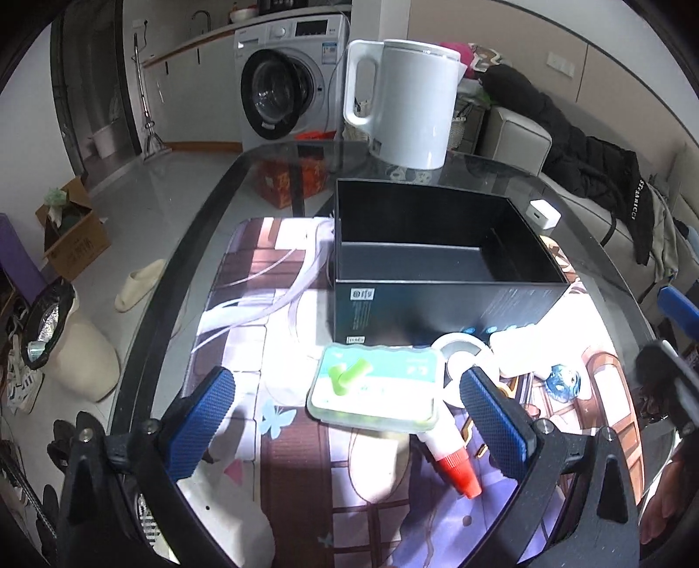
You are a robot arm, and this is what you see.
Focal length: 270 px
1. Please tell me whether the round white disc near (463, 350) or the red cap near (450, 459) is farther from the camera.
The round white disc.
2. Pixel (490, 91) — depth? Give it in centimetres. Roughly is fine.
Roughly 75 centimeters.
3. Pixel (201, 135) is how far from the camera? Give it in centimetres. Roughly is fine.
Roughly 146 centimeters.
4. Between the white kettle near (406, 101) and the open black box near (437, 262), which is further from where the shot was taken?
The white kettle.
